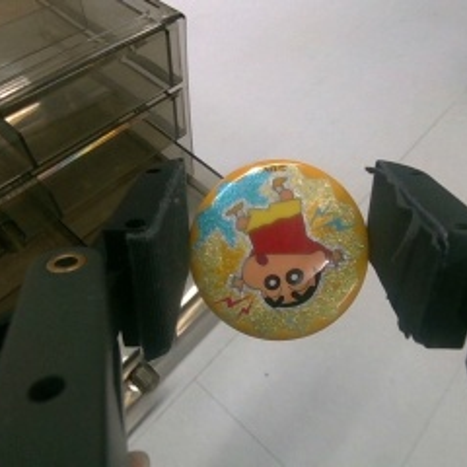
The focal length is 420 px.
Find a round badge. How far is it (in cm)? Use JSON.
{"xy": [277, 228], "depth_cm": 9.4}
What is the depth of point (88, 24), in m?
0.173
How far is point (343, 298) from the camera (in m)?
0.096
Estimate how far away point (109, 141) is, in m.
0.189
